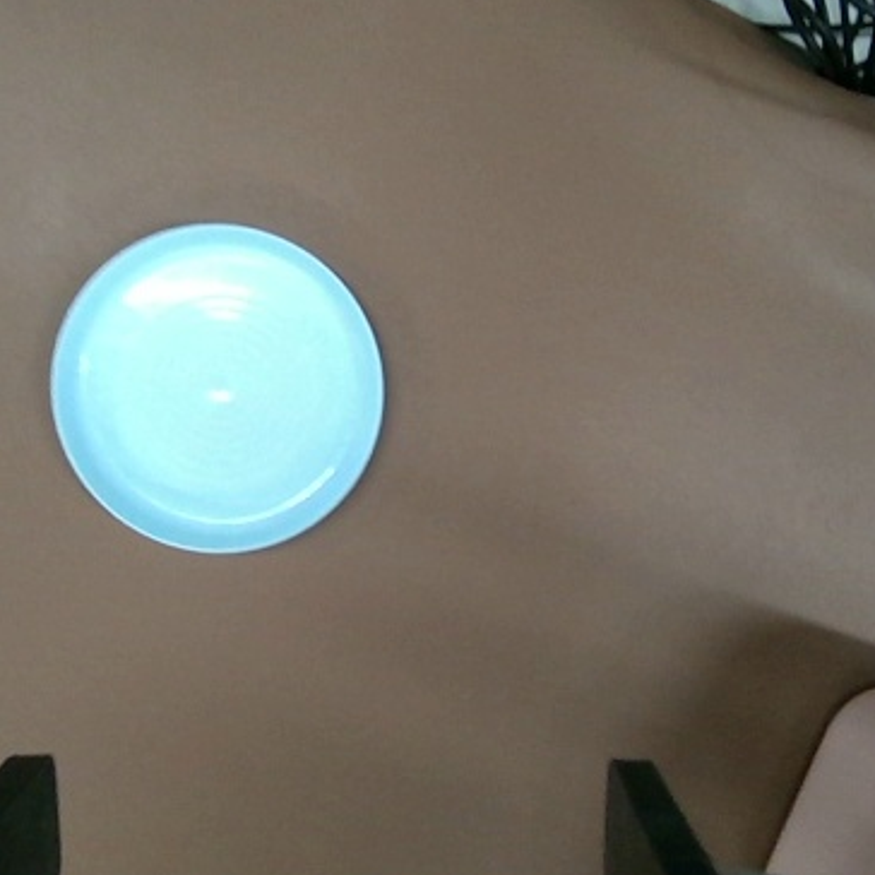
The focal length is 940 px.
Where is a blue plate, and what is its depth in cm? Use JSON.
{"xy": [219, 388], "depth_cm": 53.8}
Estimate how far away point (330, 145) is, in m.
0.53
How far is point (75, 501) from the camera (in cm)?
54.3
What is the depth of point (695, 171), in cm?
55.2
